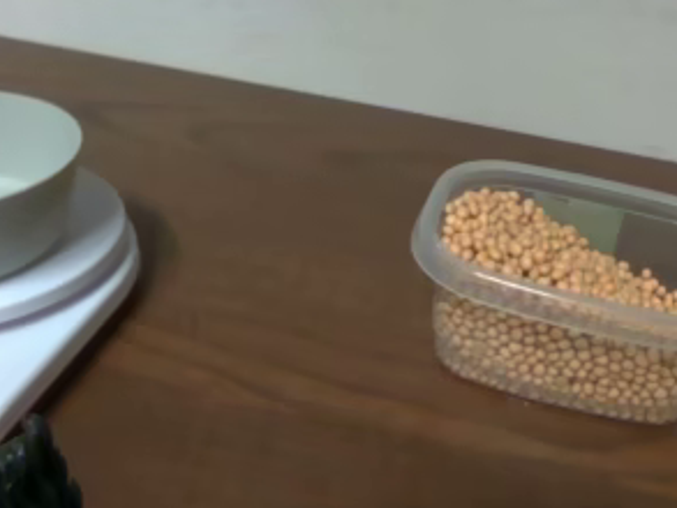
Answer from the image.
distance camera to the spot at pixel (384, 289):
41 cm
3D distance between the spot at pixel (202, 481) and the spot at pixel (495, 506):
12 cm
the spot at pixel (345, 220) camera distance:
47 cm
